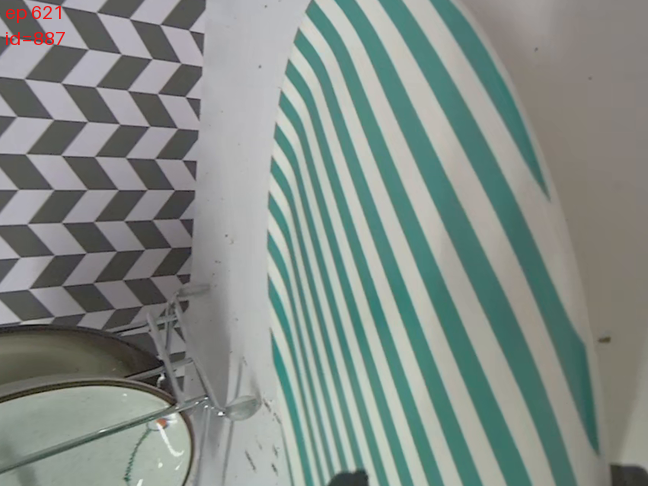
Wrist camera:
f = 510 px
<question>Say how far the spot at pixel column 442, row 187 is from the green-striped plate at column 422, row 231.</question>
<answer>Best guess: 16 mm.</answer>
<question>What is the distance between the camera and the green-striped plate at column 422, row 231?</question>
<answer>162 mm, roughly.</answer>
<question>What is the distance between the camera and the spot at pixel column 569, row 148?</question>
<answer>It's 123 mm away.</answer>
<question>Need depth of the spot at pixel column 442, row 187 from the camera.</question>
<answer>Approximately 154 mm.</answer>
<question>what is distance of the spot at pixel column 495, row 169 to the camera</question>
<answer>It's roughly 139 mm from the lens.</answer>
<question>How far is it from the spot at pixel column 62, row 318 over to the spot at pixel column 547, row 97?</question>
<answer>Roughly 440 mm in a straight line.</answer>
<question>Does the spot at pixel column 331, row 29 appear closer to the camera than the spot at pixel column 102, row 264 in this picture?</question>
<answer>Yes.</answer>
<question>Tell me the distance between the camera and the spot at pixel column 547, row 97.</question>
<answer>The spot at pixel column 547, row 97 sits about 128 mm away.</answer>
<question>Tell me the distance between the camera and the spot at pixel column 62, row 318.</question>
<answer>The camera is 471 mm from the spot at pixel column 62, row 318.</answer>
